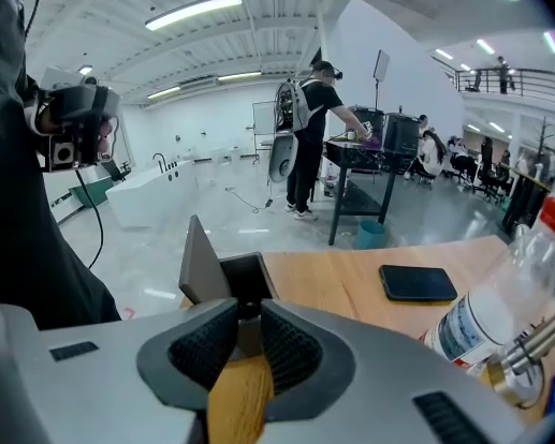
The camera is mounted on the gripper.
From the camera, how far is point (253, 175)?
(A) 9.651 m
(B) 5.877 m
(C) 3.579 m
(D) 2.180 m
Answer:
C
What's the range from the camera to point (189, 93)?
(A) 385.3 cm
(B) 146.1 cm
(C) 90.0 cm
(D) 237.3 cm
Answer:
A
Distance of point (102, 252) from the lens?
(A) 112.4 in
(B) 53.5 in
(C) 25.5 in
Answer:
B
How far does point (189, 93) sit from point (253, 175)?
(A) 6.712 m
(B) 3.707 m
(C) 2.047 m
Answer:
B
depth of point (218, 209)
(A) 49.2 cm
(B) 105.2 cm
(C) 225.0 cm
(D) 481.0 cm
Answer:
C
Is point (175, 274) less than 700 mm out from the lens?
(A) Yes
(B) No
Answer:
B
